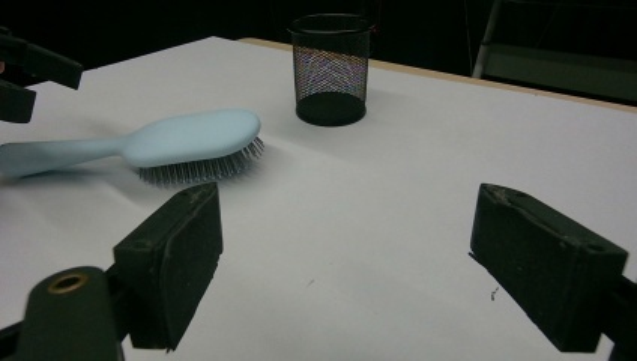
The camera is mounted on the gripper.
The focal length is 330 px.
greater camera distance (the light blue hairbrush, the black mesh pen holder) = black mesh pen holder
